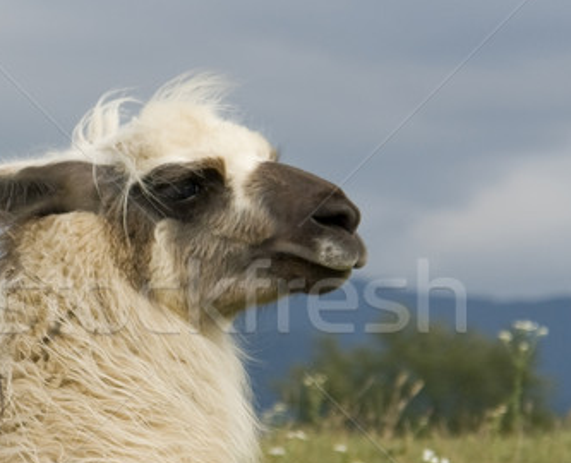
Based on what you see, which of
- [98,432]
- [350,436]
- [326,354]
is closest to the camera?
[98,432]

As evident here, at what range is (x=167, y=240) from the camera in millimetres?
3776

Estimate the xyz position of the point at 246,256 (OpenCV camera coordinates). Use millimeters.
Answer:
(-111, 70, 3834)

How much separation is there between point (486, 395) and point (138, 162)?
46.3 meters

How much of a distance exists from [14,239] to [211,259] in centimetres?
55

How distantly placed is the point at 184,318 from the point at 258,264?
0.27 metres

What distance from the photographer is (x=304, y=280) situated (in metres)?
3.89

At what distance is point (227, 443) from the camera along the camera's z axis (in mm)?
3625

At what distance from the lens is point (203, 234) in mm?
3826

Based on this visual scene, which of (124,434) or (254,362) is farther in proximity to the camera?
(254,362)

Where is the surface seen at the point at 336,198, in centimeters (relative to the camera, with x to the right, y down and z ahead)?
(14, -9, 383)

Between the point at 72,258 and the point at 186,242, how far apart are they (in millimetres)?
352

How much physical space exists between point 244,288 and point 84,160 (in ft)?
1.97

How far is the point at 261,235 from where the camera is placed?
12.6ft

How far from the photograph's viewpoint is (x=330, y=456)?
713 centimetres

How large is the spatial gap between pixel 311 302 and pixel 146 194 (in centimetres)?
62

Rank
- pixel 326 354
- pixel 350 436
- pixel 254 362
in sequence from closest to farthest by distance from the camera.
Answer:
pixel 254 362 → pixel 350 436 → pixel 326 354

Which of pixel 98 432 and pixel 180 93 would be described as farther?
pixel 180 93

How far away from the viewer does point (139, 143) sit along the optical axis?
398cm

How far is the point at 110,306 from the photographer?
3564 mm

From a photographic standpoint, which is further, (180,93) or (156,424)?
(180,93)

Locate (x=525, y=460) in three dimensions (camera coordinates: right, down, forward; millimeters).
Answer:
(1340, 1278, 7600)

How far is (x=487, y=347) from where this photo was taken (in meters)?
51.1
